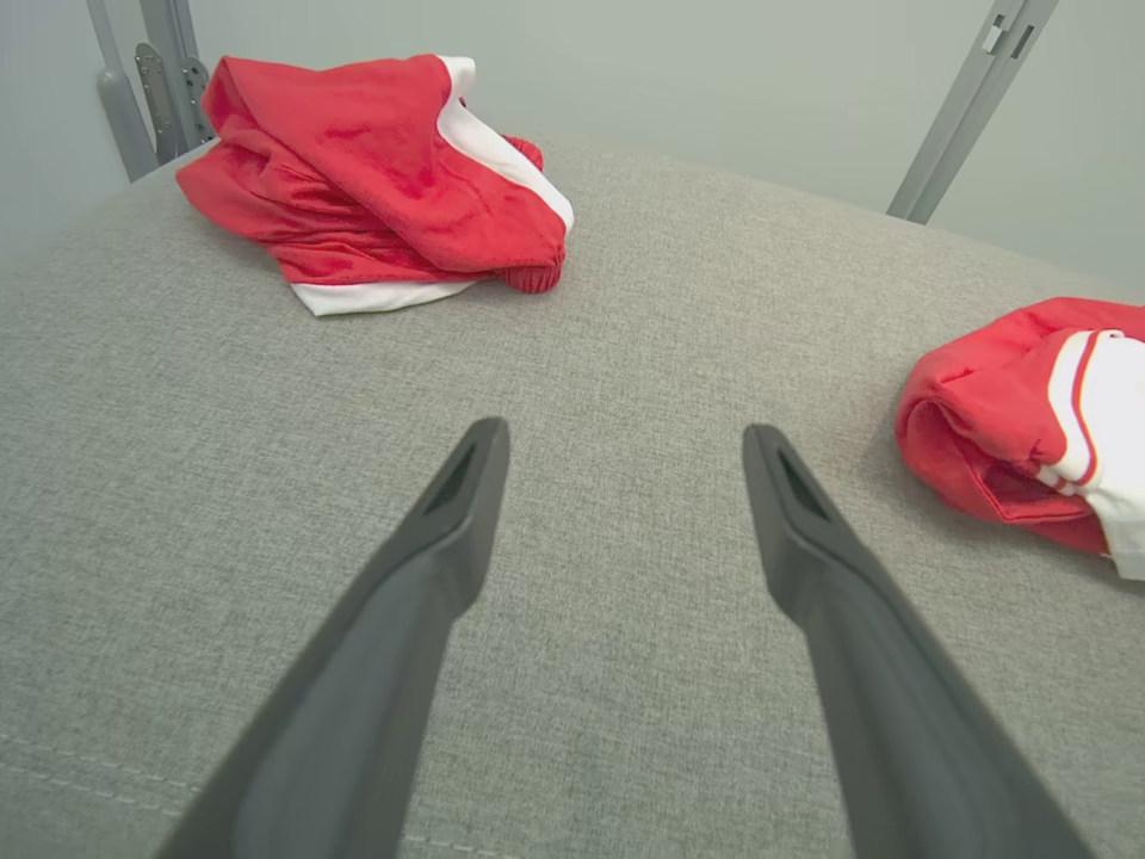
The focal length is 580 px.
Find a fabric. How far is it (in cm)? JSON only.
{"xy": [396, 204], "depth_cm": 22.8}
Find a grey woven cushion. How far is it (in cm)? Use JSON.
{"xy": [142, 449], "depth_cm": 18.5}
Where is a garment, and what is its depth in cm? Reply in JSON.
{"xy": [1096, 421], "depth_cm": 21.7}
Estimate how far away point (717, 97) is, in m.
0.673
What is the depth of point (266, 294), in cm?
23.8
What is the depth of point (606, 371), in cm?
24.0
